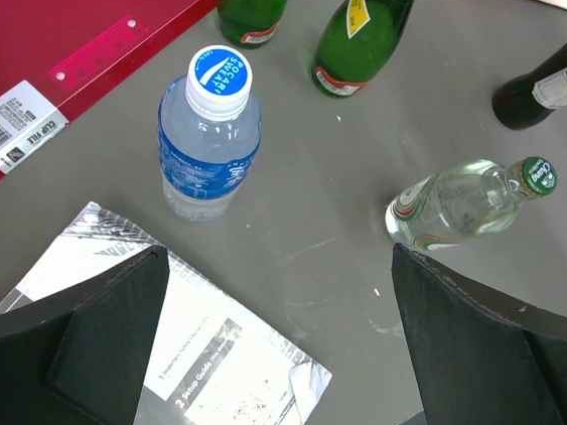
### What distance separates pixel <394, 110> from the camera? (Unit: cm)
44.4 cm

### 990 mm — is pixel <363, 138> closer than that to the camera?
yes

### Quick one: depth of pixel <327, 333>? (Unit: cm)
37.2 cm

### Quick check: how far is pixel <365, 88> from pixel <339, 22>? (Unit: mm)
108 mm

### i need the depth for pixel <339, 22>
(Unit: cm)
34.6 cm

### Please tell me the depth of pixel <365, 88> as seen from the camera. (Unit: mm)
442 mm

